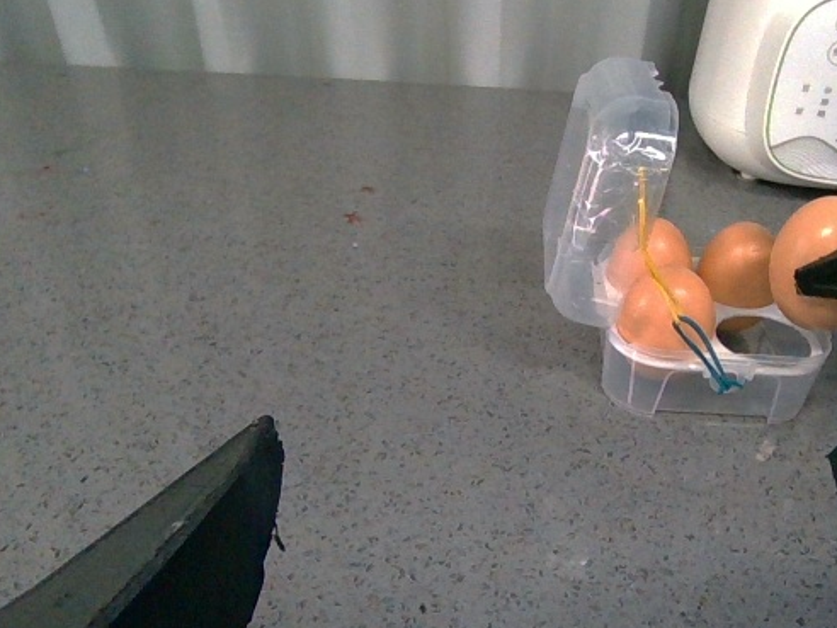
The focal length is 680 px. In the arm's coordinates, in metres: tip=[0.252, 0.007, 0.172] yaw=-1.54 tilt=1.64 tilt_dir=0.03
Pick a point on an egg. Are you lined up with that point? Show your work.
Egg: pixel (815, 230)
Spot straight below the gripper: below the picture
Offset right in the picture ~ 0.116 m
Offset up in the picture ~ 0.167 m
Picture right, in the arm's axes = (cos(yaw), sin(yaw)) = (cos(-1.54), sin(-1.54)) = (0.031, -1.000)
Picture up, in the arm's axes = (-sin(yaw), cos(yaw)) = (1.000, 0.031)
Move = offset right * picture right + offset up * picture up = 0.116 * (0.031, -1.000) + 0.167 * (1.000, 0.031) = (0.171, -0.111) m
New position = tip + move = (0.252, 0.007) + (0.171, -0.111) = (0.423, -0.104) m
Length of the move = sqrt(0.171**2 + (-0.111)**2) = 0.204 m
Lined up (within 0.02 m)? 0.204 >= 0.02, so no
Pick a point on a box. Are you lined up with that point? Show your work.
Box: pixel (703, 378)
Spot straight below the gripper: below the picture
Offset right in the picture ~ 0.083 m
Offset up in the picture ~ 0.168 m
Picture right, in the arm's axes = (cos(yaw), sin(yaw)) = (cos(-1.54), sin(-1.54)) = (0.031, -1.000)
Picture up, in the arm's axes = (-sin(yaw), cos(yaw)) = (1.000, 0.031)
Move = offset right * picture right + offset up * picture up = 0.083 * (0.031, -1.000) + 0.168 * (1.000, 0.031) = (0.171, -0.078) m
New position = tip + move = (0.252, 0.007) + (0.171, -0.078) = (0.423, -0.071) m
Length of the move = sqrt(0.171**2 + (-0.078)**2) = 0.188 m
Lined up (within 0.02 m)? 0.188 >= 0.02, so no
